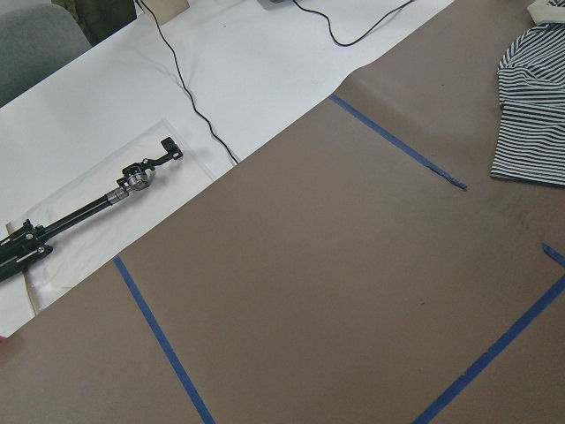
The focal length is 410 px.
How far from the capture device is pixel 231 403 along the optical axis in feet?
1.484

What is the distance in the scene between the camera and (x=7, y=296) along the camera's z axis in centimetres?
71.1

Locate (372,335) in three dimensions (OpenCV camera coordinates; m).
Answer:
(0.099, 0.134, 0.455)

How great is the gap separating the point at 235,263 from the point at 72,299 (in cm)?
23.4

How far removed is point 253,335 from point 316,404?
104 millimetres

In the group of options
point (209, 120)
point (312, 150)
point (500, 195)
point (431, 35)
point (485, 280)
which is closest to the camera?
point (485, 280)

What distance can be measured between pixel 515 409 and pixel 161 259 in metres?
0.444

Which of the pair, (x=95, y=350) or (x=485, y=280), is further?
(x=95, y=350)

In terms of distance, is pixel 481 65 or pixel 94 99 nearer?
pixel 481 65

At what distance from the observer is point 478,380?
411mm

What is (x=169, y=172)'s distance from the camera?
784mm

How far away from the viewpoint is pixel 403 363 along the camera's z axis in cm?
43.4

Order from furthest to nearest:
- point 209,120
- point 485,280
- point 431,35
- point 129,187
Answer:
point 209,120 → point 129,187 → point 431,35 → point 485,280

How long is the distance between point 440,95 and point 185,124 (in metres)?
0.492

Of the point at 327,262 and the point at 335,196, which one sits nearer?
the point at 327,262

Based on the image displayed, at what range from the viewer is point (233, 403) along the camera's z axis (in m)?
0.452

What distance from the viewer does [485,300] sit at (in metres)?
0.447

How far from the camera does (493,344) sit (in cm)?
42.3

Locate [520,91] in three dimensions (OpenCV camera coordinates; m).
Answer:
(0.329, -0.170, 0.567)

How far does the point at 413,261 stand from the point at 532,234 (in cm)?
13.7

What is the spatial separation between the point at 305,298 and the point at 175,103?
573 millimetres

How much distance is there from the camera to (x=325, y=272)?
503mm

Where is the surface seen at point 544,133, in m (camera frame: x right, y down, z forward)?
(0.338, -0.104, 0.529)
